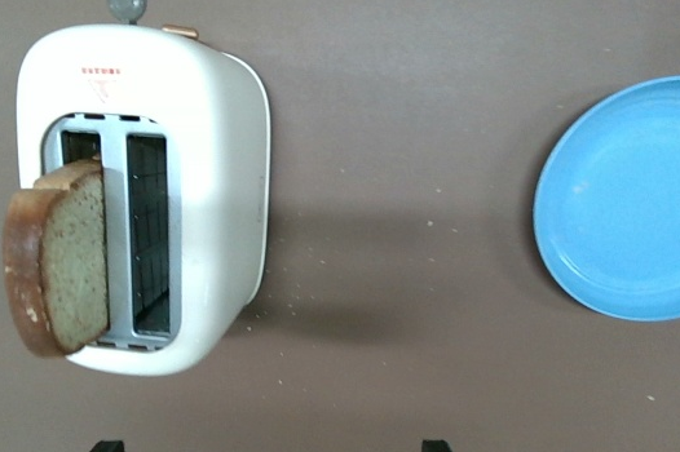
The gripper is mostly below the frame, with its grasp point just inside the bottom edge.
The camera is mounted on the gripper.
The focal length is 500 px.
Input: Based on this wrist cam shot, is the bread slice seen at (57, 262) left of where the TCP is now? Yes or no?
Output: yes
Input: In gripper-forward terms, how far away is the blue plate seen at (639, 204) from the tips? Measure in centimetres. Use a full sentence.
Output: The along-axis distance from the fingertips to the blue plate seen at (639, 204) works out to 26.4 centimetres.
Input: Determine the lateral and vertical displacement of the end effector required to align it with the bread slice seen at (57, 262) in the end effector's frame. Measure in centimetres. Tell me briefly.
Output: Go 12.2 centimetres to the left and 5.2 centimetres up.
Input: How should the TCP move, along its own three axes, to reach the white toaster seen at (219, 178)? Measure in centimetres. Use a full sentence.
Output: You'd move 4.2 centimetres to the left, 9.9 centimetres up and 14.5 centimetres forward.
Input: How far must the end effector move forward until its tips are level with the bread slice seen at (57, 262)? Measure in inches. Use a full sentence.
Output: Depth-wise, along the approach, the bread slice seen at (57, 262) lies in front of the fingers by 4.2 inches.
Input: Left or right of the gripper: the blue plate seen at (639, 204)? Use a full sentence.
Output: With the gripper as reference, the blue plate seen at (639, 204) sits to the right.
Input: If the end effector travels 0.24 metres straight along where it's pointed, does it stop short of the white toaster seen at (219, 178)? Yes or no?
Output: no
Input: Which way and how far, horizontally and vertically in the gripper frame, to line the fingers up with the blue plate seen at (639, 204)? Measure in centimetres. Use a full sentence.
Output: It's 29.0 centimetres to the right and 8.7 centimetres up in the gripper's frame.
